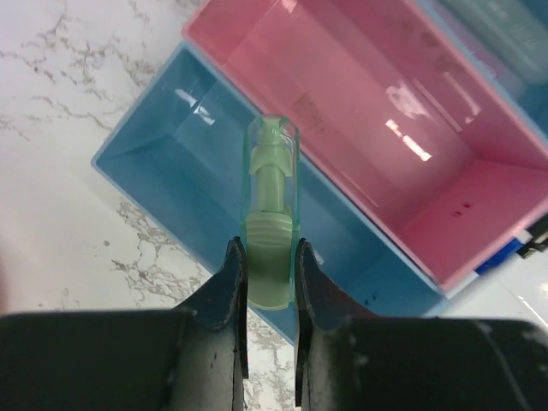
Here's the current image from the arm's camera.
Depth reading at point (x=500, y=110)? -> 14.2 cm.
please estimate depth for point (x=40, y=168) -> 23.5 cm.
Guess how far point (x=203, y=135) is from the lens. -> 21.9 cm.
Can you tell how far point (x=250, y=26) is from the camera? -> 19.9 cm.
